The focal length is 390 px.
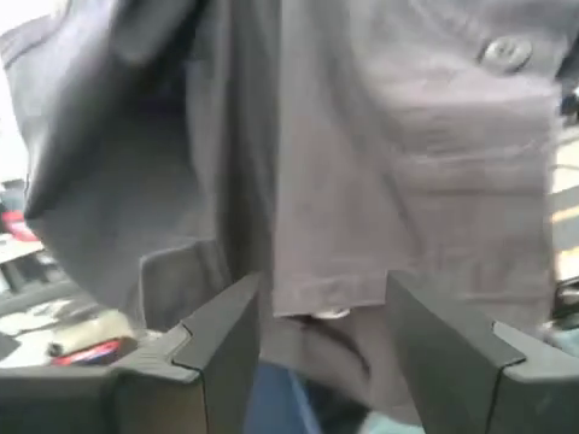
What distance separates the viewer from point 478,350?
6.4 centimetres

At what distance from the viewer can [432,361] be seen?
8.1cm

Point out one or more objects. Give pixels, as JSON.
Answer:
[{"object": "dark grey garment", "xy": [390, 157]}]

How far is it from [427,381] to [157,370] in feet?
0.19

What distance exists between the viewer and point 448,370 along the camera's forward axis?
0.245ft

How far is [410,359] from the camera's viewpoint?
91 mm

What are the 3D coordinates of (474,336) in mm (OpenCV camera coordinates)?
(32, 21, 67)

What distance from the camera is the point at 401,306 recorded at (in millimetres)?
96

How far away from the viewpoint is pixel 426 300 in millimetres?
83

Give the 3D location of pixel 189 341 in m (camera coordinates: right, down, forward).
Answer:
(-0.017, 0.021, 0.065)

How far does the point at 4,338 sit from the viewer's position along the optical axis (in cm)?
157.6

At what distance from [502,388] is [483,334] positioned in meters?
0.01

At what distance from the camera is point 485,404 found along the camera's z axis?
0.206ft
